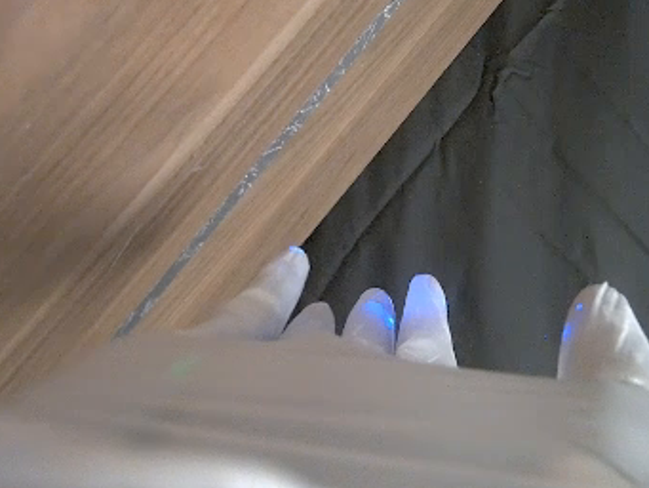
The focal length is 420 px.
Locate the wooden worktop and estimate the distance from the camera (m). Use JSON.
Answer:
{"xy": [23, 130], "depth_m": 0.161}

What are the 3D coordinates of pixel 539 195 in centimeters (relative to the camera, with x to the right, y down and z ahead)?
(30.0, -6.3, 55.7)

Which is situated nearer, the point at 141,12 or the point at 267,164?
the point at 141,12

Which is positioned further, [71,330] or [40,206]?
[71,330]

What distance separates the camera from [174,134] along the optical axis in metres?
0.223

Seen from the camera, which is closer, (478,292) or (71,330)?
(71,330)

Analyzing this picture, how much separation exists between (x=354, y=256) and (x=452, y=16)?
0.913ft

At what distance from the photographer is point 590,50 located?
0.581m

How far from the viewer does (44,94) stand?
159mm

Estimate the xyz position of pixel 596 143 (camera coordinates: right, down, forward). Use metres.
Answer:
(0.386, -0.131, 0.561)

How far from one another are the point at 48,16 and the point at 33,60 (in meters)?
0.013

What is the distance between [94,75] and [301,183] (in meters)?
0.254

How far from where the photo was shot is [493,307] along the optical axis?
1.774 feet

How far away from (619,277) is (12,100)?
0.638 m

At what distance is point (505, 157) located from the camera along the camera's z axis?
1.864 ft

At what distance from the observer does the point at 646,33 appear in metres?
0.579

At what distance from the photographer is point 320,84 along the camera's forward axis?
0.314 m

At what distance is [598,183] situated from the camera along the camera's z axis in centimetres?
55.3
